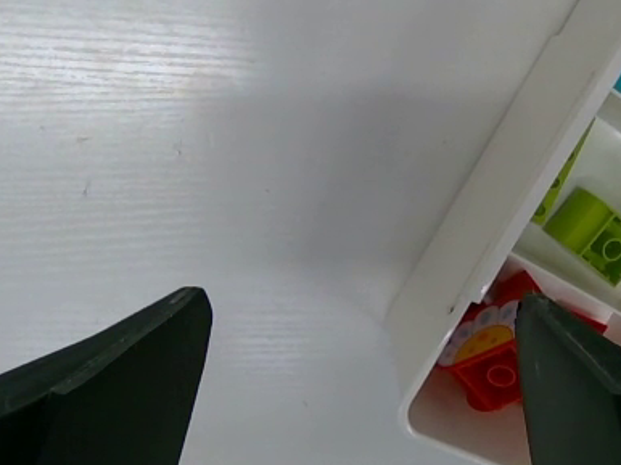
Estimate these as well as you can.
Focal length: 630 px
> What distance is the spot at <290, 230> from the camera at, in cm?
That's 34.3 centimeters.
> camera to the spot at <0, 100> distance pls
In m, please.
About 0.316 meters from the camera.
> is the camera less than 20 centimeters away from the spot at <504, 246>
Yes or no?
No.
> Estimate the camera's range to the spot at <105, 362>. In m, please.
The camera is 0.102 meters from the spot at <105, 362>.
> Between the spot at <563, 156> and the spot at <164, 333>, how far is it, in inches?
My estimate is 7.4 inches.
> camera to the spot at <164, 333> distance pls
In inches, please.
Depth: 4.9 inches.
